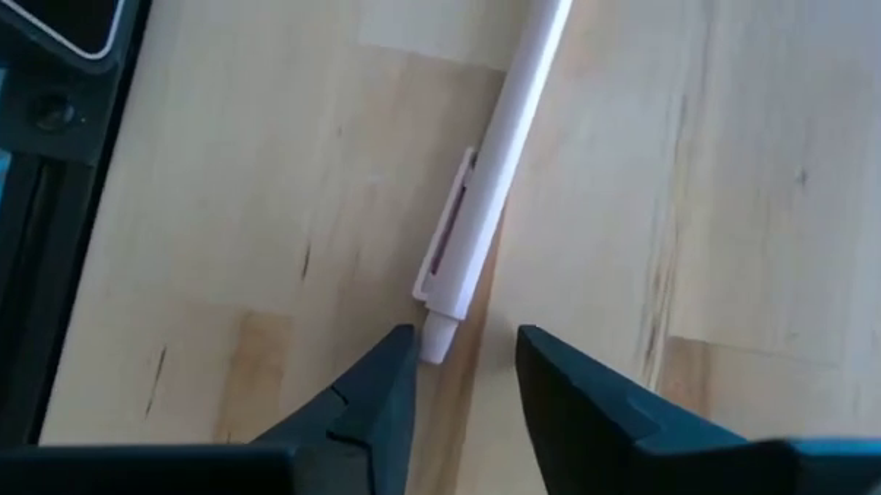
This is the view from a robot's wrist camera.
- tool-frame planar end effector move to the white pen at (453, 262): 4mm left, 18mm up
